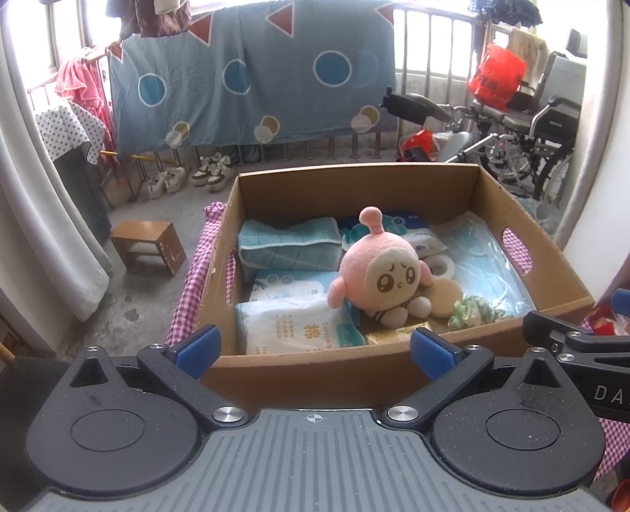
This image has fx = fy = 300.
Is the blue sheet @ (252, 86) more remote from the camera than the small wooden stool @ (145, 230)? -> yes
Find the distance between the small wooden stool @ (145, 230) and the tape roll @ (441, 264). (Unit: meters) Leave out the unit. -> 1.018
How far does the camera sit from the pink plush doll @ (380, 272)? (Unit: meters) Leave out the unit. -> 0.286
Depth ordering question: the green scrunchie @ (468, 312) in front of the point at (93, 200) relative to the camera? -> yes
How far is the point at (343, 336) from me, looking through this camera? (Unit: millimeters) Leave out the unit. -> 291
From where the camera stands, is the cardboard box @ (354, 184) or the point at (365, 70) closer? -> cardboard box @ (354, 184)
